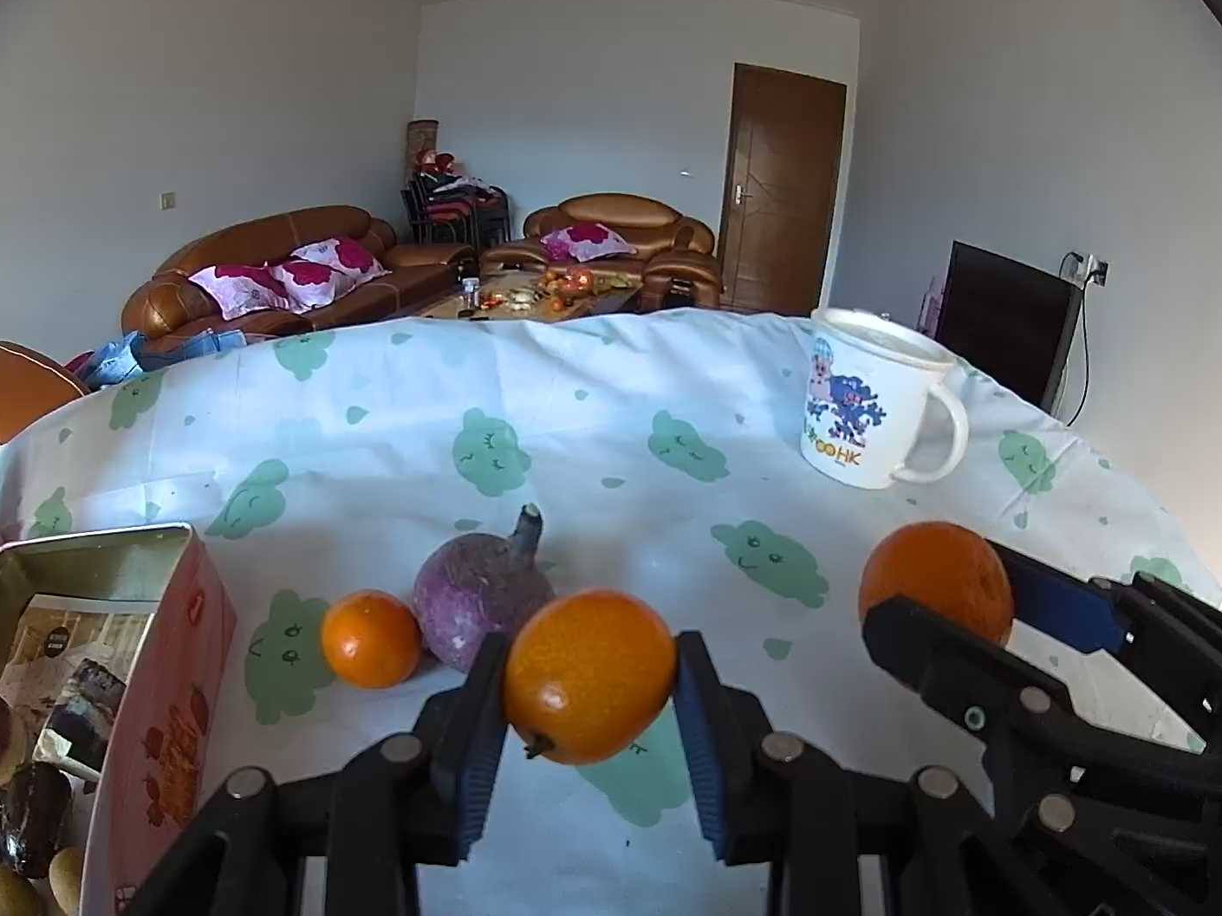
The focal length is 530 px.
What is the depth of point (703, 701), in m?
0.091
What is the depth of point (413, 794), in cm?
7.1
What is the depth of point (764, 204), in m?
3.457
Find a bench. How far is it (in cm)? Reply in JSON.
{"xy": [572, 439], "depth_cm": 32.6}
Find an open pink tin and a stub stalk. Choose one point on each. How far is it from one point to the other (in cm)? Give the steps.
Open pink tin: at (166, 700), depth: about 12.3 cm
Stub stalk: at (525, 537), depth: about 17.3 cm
Difference across the image: about 12.8 cm
Depth difference = 17.3 - 12.3 = 5.0 cm
Distance = sqrt(difference across the image^2 + depth difference^2) = sqrt(12.8^2 + 5.0^2) = 13.7 cm
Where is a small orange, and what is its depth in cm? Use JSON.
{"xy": [370, 639], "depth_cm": 16.0}
